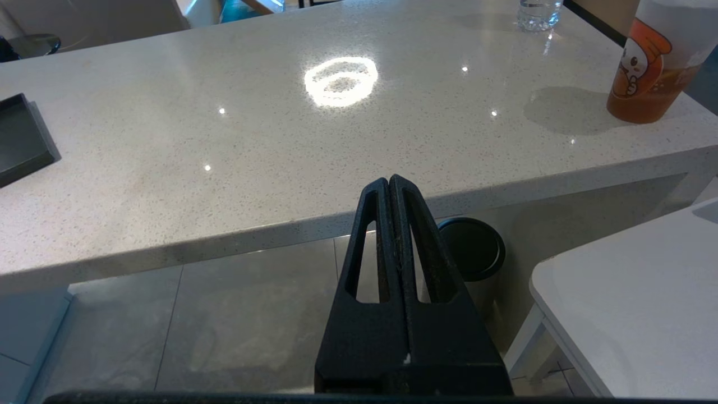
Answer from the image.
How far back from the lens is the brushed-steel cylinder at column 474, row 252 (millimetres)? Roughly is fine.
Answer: 910
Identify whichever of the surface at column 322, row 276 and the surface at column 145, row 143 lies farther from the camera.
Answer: surface at column 322, row 276
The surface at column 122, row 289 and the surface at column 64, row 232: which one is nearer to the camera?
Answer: surface at column 64, row 232
